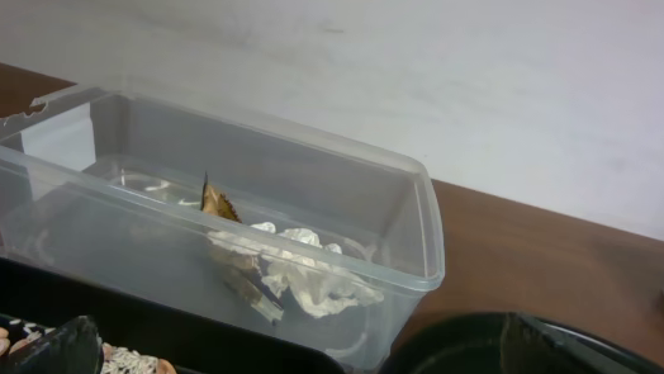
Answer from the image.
**Question:** Which is farther from the spot the photo was taken from, the surface at (95, 351) or the surface at (432, 328)?
**Answer:** The surface at (432, 328)

**Question:** How far is the surface at (174, 0) from me, looking through this camera? A rough figure will do.
**Answer:** 0.55 metres

**Question:** Given 0.6 metres, is the surface at (364, 167) nearer the camera than that? Yes or no?
**Answer:** Yes

**Question:** Estimate how far the surface at (95, 351) lies from the surface at (373, 202) in the physical scene. A rough figure will do.
**Answer:** 0.35 metres

**Question:** Under 0.2 metres from the camera, the surface at (455, 369)? Yes or no?
**Answer:** No

**Question:** How far from the camera would you say the surface at (601, 14) is? A rough figure will do.
**Answer:** 0.53 metres

